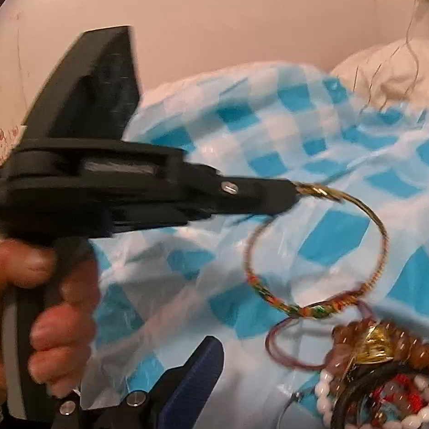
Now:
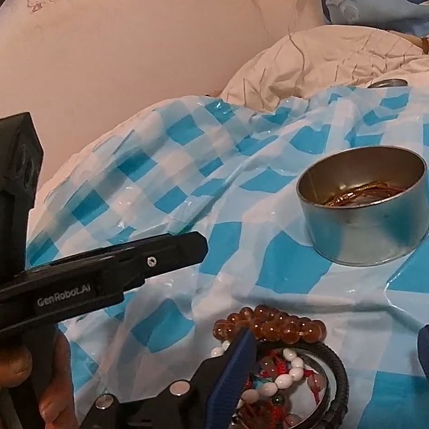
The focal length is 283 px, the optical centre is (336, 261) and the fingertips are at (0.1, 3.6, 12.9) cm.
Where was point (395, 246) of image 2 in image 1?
out of view
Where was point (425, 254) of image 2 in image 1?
out of view
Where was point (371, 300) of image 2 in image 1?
out of view
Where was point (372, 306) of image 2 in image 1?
out of view
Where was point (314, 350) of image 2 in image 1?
out of view
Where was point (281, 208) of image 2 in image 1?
[421, 220]
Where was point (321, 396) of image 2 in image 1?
out of view
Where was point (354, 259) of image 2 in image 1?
out of view
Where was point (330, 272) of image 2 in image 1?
out of view
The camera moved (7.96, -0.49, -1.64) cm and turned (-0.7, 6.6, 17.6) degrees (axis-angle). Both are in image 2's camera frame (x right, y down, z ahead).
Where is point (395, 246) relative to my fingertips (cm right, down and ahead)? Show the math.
Match in image 1: out of view, so can't triangulate
Estimated depth ≈ 18.9 cm
Right of the camera = (x − centre x) × depth ÷ focal length = (395 − 336) × 18.9 ÷ 283 = 3.9 cm
Down from the camera = (y − centre y) × depth ÷ focal length = (246 − 261) × 18.9 ÷ 283 = -1.0 cm
From the fingertips = (right, down, depth) − fingertips = (3.9, -1.0, 18.9) − (0.1, 3.6, 12.9) = (3.8, -4.6, 6.0) cm
Between the fingers? no
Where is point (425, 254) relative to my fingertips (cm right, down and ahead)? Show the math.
Match in image 1: out of view, so can't triangulate
Estimated depth ≈ 16.0 cm
Right of the camera ≈ 5.2 cm
Down from the camera ≈ -0.4 cm
From the fingertips = (right, down, depth) − fingertips = (5.2, -0.4, 16.0) − (0.1, 3.6, 12.9) = (5.1, -4.0, 3.1) cm
Between the fingers? no
